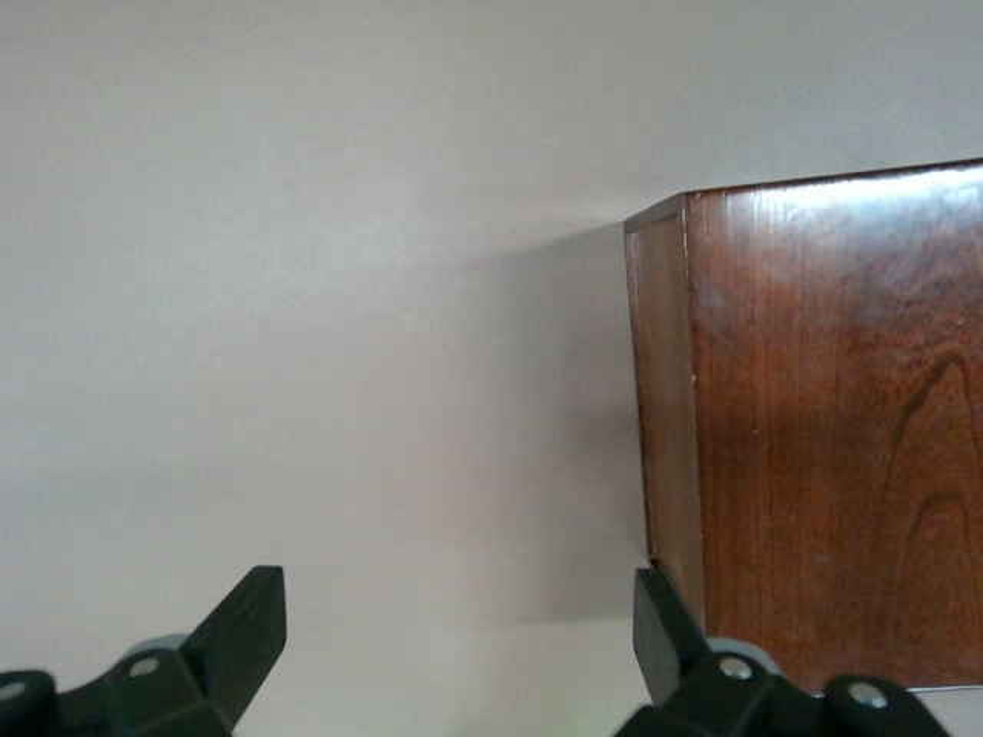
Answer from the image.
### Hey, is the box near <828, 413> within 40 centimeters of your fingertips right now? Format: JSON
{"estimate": true}

